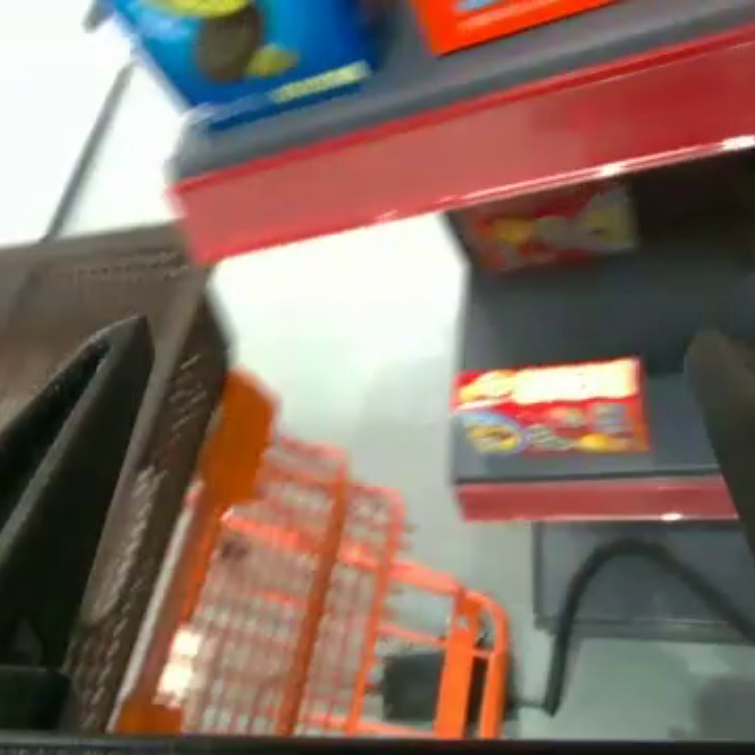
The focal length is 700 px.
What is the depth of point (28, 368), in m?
0.538
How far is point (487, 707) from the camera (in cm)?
90.9
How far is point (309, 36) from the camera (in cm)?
27.1
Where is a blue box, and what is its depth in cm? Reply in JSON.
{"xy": [254, 59], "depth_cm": 28.5}
